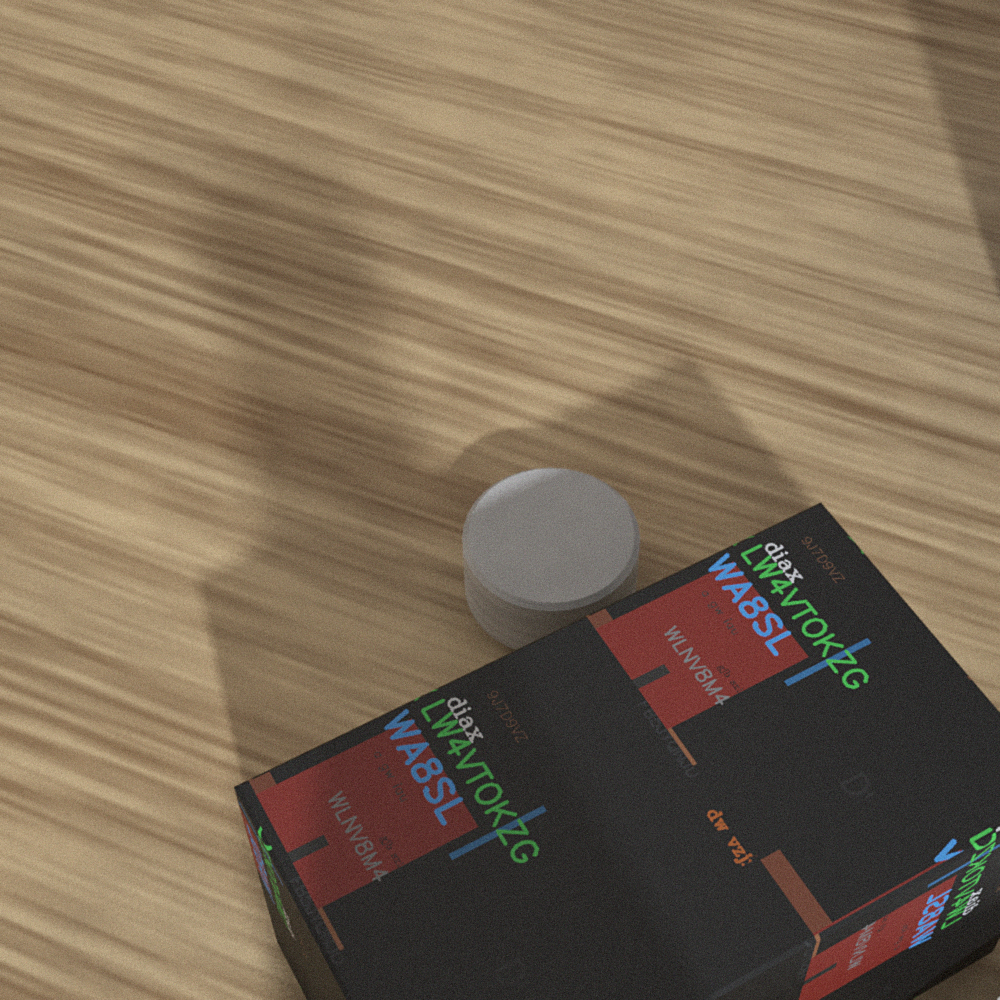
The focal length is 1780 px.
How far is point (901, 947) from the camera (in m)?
0.318
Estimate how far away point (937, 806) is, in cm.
30.2
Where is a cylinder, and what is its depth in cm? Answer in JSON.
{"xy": [547, 553], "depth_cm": 39.2}
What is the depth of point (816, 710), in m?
0.314
